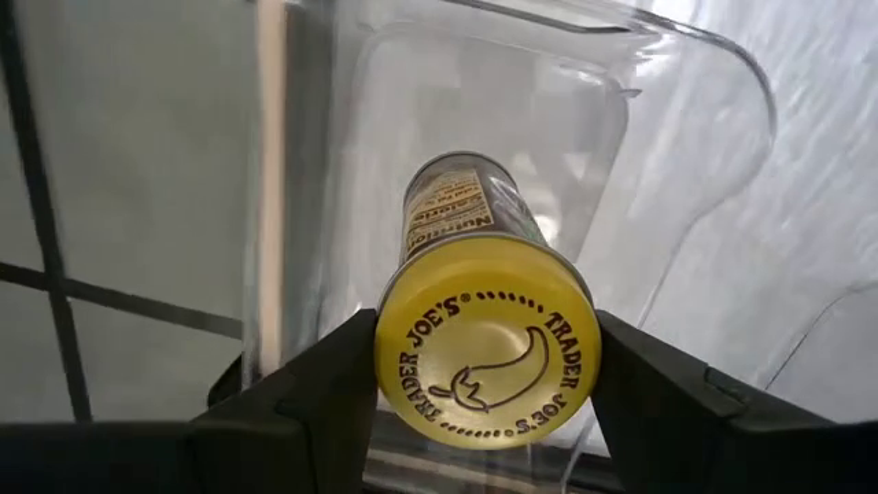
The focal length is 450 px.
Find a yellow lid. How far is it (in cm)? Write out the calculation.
Location: (489, 335)
Edge pixels: (376, 342), (598, 342)
Apparent size = 598 - 376 = 222 px
Physical size: about 4.6 cm
Distance from the camera = focal length * physical size / apparent size = 450 * 4.6 / 222 = 9.3 cm
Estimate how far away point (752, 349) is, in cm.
27.6
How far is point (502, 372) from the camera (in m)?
0.094
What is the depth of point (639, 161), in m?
0.239
